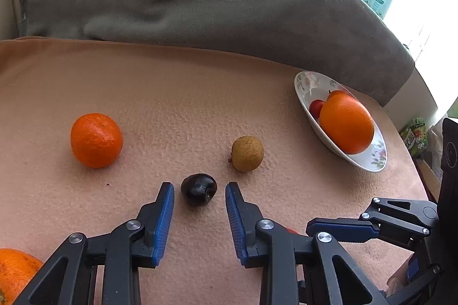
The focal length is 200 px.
The scene depth at the big mandarin at [96, 137] is 0.12 meters.
In camera coordinates, the floral plate has a depth of 0.25 meters.
From the look of it, the grey blanket roll is 0.20 meters from the camera.
